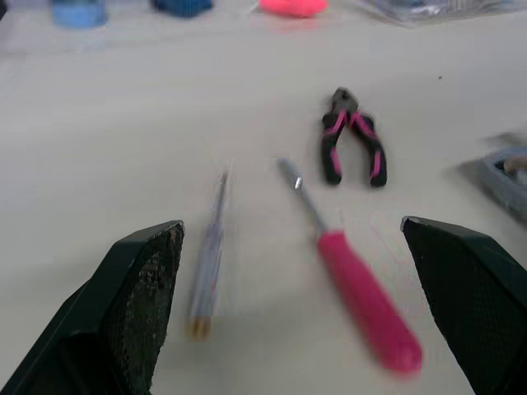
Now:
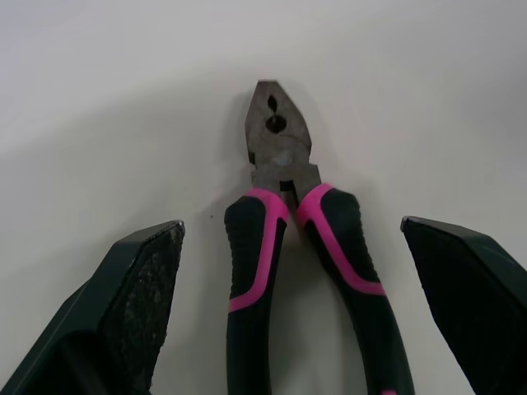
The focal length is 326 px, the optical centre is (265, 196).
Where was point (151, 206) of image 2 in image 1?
[282, 114]
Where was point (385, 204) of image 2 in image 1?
[379, 128]
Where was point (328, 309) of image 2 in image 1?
[351, 147]
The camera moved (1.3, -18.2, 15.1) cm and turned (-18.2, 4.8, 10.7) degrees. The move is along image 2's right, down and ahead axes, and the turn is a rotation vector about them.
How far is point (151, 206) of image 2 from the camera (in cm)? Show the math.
Same point in image 1: (282, 114)
Lens distortion: small
Without the rotation = (282, 114) rotated by (18.2, -4.8, -10.7) degrees = (227, -9)
Shift in y = -9 − 206 = -215 px
Pixels from centre = -9 − 196 = -205 px
Depth = (focal length × move down − pixels from centre × move ahead) ÷ shift = (326 × (-18.2) − (-205) × 15.1) ÷ (-215) = (-5933.2 − (-3095.5)) ÷ (-215) = -2837.7 ÷ (-215) = 13.2 cm
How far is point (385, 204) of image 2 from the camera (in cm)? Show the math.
Same point in image 1: (379, 128)
Lens distortion: small
Without the rotation = (379, 128) rotated by (18.2, -4.8, -10.7) degrees = (336, -9)
Shift in y = -9 − 204 = -213 px
Pixels from centre = -9 − 196 = -205 px
Depth = (focal length × move down − pixels from centre × move ahead) ÷ shift = (326 × (-18.2) − (-205) × 15.1) ÷ (-213) = (-5933.2 − (-3095.5)) ÷ (-213) = -2837.7 ÷ (-213) = 13.3 cm
